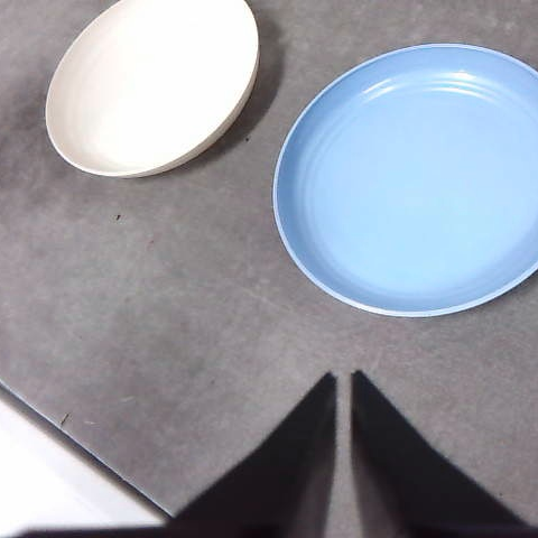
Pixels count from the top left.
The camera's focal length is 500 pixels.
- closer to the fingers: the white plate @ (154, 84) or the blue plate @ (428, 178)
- The blue plate.
